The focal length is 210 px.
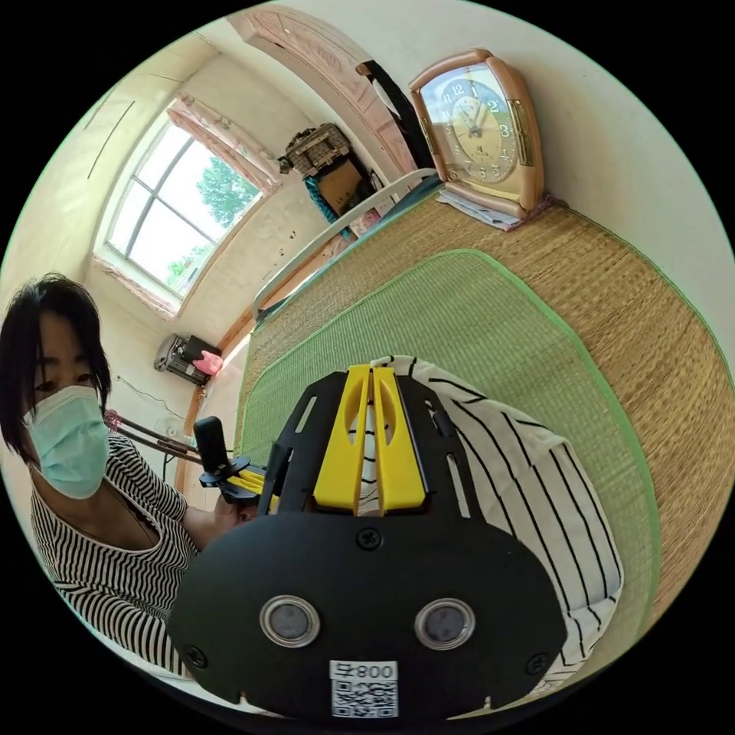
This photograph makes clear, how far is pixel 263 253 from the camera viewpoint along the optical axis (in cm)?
227.9

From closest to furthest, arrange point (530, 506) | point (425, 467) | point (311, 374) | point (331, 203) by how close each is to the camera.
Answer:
point (425, 467) < point (530, 506) < point (311, 374) < point (331, 203)

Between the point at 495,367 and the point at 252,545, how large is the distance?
10.94 inches

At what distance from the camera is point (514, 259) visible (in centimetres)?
27.9

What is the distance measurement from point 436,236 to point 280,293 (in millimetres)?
2677

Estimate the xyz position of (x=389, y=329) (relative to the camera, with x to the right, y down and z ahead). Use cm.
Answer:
(3.6, -8.0, 37.7)

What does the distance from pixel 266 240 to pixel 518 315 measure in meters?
2.869

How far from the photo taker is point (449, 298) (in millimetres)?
326

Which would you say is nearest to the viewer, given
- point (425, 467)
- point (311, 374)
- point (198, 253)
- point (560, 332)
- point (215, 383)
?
point (425, 467)

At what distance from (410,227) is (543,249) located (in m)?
0.362

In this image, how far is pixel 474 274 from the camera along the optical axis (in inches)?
12.43

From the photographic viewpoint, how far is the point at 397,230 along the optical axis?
0.526m

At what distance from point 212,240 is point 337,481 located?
329.2 centimetres

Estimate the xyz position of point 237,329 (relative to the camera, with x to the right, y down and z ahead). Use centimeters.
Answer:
(-209.4, -71.0, 299.2)

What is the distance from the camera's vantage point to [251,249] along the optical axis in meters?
2.180

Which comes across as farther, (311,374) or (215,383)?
(215,383)

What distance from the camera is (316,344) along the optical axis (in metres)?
0.490

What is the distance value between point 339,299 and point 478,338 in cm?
37.0

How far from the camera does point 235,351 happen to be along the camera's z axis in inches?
109.15

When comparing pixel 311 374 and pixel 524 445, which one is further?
pixel 311 374

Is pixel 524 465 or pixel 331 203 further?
pixel 331 203

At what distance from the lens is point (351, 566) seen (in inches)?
1.50

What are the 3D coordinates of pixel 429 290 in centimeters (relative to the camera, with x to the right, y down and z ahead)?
(10.9, -15.2, 36.2)
